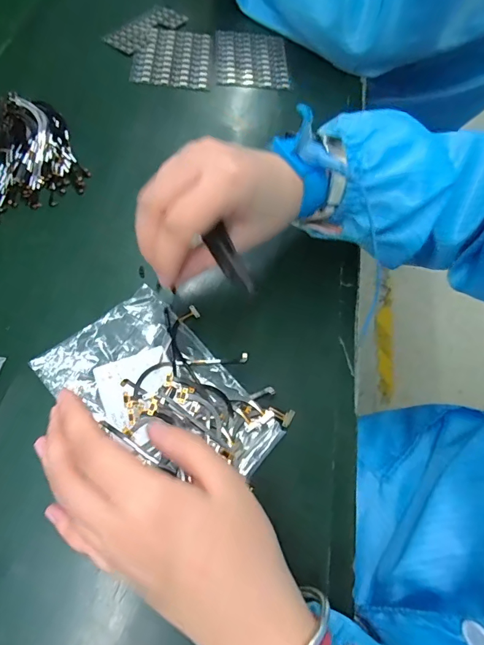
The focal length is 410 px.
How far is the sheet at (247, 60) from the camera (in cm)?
46.0
